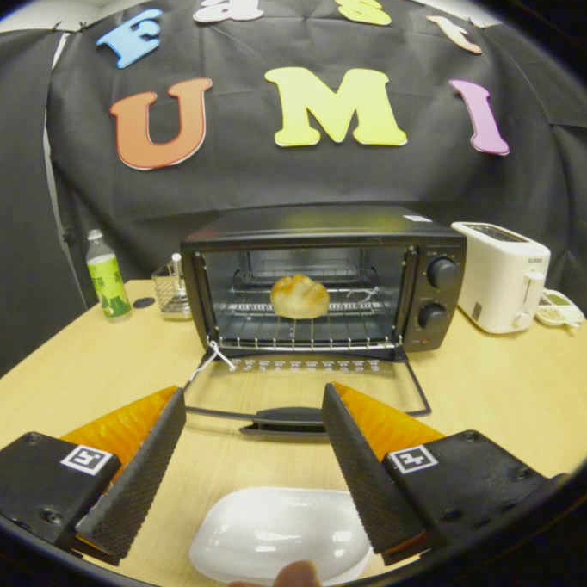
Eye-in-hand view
If a hook dragged the white toaster @ 490,275 horizontally until it lined up with the picture's centre, would it move right or left? -> left
In a Ken Burns effect going from the golden bread roll @ 299,295 to the white toaster @ 490,275, does the view drift left or right? -> right
